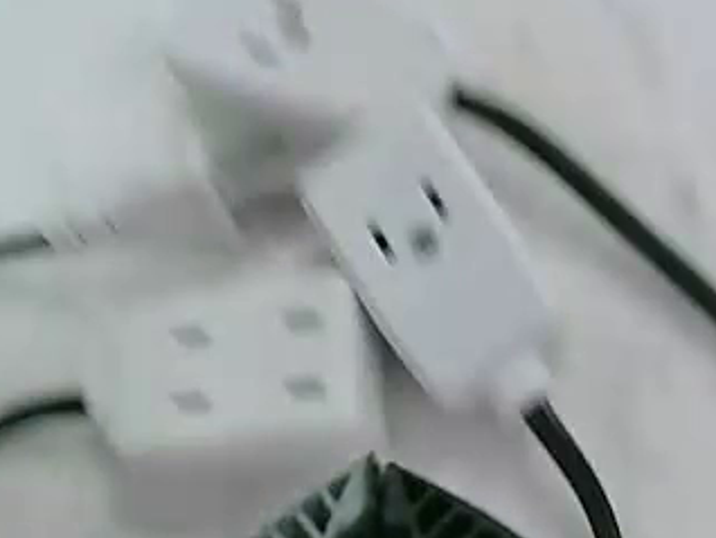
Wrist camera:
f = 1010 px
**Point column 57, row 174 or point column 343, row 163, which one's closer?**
Point column 343, row 163.

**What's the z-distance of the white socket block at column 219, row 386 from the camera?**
Approx. 6.7 in.

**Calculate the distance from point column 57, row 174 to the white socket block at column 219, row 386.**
Approx. 2.8 in.

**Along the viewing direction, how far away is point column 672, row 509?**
Approx. 6.2 in.

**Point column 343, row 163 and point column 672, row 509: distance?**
Approx. 3.1 in.

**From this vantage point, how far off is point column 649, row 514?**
Approx. 6.3 in.

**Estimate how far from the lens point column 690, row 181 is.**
Approx. 6.9 in.

